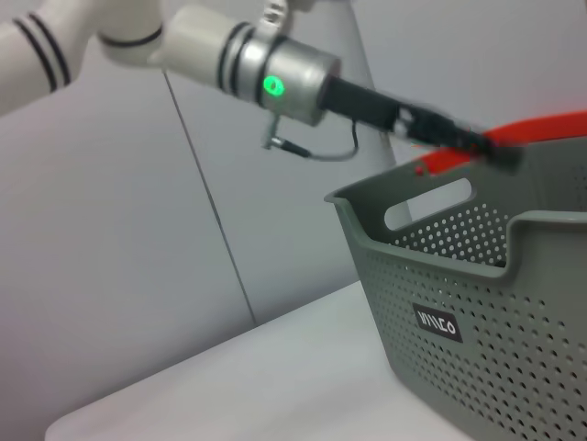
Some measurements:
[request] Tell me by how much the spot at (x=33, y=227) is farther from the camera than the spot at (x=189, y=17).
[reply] 0.342 meters
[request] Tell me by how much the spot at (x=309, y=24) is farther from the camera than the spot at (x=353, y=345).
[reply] 0.195 meters
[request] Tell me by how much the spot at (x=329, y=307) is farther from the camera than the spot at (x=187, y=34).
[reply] 0.389 meters
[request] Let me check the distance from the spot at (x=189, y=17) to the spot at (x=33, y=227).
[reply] 0.472 meters
